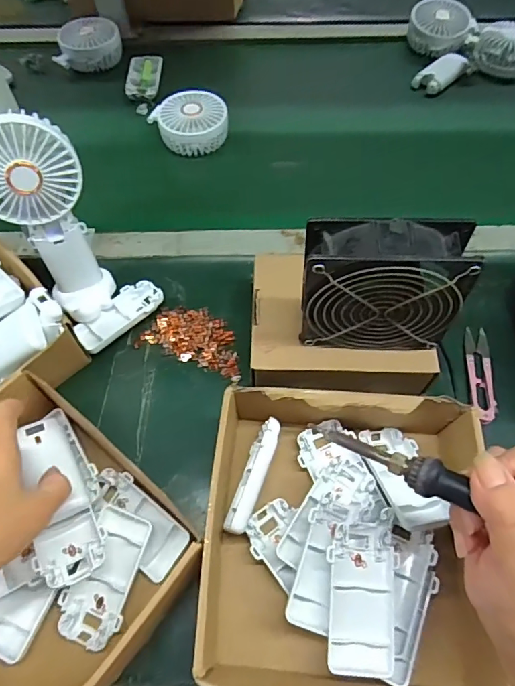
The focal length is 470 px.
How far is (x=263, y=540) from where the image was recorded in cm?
37.8

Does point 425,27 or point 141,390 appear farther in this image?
point 425,27

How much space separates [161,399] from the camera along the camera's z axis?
452 millimetres

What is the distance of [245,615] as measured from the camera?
363 millimetres

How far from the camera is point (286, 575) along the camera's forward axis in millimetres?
361

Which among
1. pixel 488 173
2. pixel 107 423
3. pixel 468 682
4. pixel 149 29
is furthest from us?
pixel 149 29

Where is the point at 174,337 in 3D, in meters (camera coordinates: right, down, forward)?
(-0.084, -0.006, 0.477)

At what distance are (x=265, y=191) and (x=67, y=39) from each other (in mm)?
383

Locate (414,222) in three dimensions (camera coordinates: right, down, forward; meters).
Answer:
(0.110, -0.085, 0.332)

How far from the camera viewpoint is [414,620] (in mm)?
340

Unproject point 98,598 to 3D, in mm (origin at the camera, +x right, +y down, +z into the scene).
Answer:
(-122, 197, 364)

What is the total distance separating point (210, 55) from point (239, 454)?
0.671 meters

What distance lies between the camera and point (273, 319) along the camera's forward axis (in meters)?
0.429

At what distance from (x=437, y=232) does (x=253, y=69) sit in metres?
0.555

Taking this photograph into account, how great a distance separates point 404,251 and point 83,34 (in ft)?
2.139

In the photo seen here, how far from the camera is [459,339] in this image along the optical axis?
19.00 inches

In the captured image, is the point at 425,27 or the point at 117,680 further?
the point at 425,27

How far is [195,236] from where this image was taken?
1.779 feet

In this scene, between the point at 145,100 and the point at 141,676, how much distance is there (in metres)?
0.673

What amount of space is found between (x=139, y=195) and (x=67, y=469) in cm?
37.3

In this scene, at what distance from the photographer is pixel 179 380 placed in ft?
1.514

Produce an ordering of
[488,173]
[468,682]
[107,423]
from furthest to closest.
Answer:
[488,173], [107,423], [468,682]
